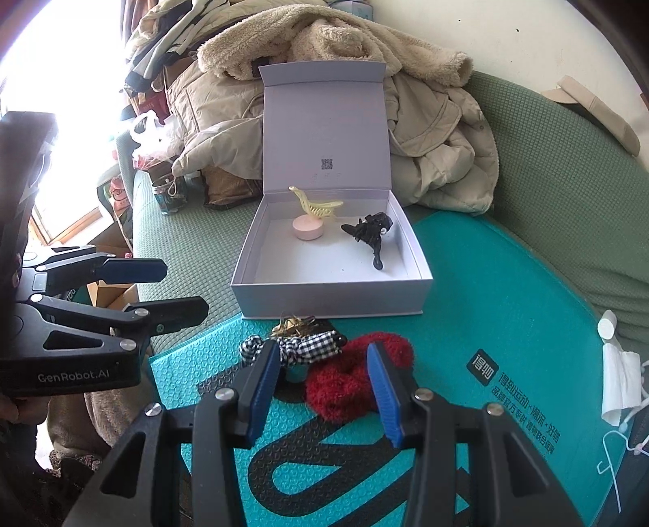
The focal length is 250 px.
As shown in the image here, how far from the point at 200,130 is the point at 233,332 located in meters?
0.439

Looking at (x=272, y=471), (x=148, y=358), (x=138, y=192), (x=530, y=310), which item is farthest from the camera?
(x=138, y=192)

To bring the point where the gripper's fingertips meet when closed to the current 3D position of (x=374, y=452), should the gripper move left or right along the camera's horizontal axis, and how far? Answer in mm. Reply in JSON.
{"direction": "right", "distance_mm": 49}

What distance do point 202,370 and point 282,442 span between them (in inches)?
4.85

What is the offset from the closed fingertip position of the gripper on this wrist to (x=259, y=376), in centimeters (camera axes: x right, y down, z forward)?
(-2.5, 0.1, -3.9)

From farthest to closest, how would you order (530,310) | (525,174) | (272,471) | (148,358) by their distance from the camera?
(525,174), (530,310), (148,358), (272,471)

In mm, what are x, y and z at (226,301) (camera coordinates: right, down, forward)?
(-132, 30, 326)

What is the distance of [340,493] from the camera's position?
0.167 metres

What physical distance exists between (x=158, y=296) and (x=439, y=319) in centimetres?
41.5

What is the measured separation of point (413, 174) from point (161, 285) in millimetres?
493

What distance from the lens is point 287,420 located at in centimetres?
21.9

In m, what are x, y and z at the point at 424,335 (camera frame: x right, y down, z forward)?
(0.124, 0.068, 0.280)

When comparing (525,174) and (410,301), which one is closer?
(410,301)

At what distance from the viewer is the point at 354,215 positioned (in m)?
0.447

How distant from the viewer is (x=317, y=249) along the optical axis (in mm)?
385

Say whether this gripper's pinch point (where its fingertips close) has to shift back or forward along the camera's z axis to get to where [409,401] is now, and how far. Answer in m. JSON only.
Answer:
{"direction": "back", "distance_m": 0.054}

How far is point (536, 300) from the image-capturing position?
302 mm

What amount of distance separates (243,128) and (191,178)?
34.7cm

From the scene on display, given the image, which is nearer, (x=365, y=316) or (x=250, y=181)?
(x=365, y=316)

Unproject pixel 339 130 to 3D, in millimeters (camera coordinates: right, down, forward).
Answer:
(30, -267, 385)

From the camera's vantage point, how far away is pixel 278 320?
0.301m

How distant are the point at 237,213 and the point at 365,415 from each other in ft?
1.422

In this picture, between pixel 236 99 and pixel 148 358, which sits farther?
pixel 236 99

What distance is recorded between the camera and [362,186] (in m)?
0.410

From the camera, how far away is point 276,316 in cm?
29.5

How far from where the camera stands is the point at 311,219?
408mm

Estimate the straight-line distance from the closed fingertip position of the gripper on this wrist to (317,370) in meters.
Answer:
0.097
